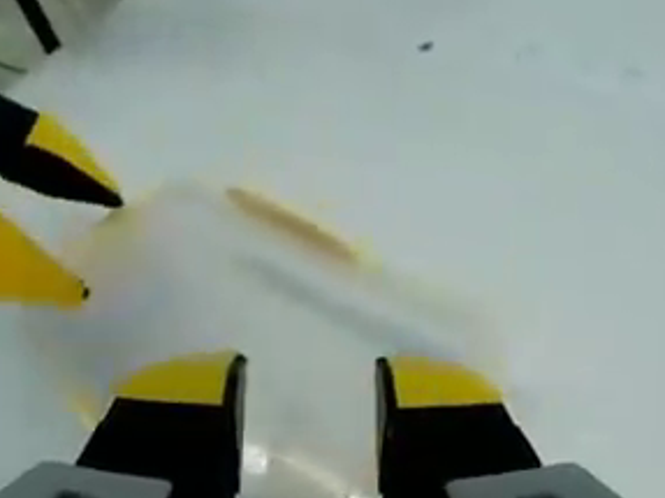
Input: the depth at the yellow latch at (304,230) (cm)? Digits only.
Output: 27.8
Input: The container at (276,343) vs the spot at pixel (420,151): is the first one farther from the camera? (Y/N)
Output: N.
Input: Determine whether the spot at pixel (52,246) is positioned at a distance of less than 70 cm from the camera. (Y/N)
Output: Y.
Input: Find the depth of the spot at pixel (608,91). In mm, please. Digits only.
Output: 285
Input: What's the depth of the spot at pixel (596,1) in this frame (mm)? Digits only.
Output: 350
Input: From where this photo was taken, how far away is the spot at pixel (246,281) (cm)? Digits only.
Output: 26.5
